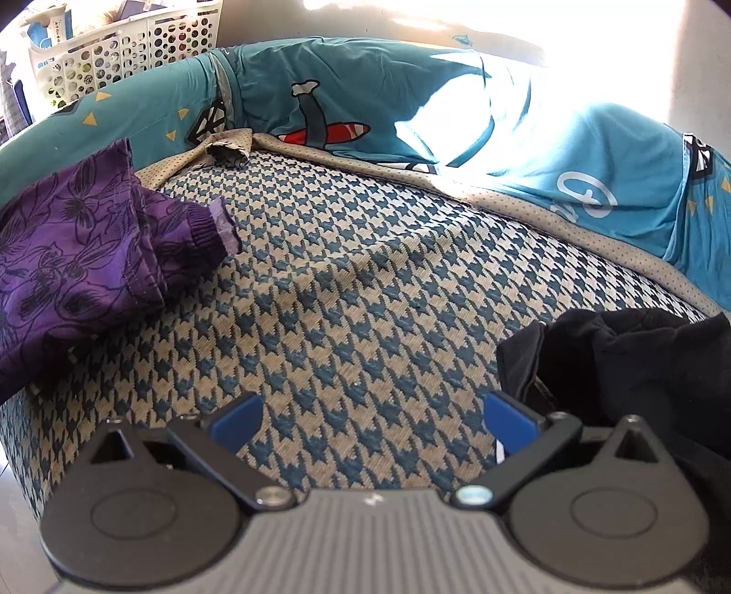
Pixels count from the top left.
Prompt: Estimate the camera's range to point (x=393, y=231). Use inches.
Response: 12.5

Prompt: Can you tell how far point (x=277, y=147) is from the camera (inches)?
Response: 17.0

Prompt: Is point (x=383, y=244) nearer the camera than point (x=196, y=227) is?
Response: no

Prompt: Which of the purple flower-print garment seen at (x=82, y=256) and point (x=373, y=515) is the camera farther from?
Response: purple flower-print garment seen at (x=82, y=256)

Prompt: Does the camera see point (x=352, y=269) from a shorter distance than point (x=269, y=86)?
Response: yes

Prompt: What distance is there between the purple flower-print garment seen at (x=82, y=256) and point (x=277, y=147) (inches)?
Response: 12.7

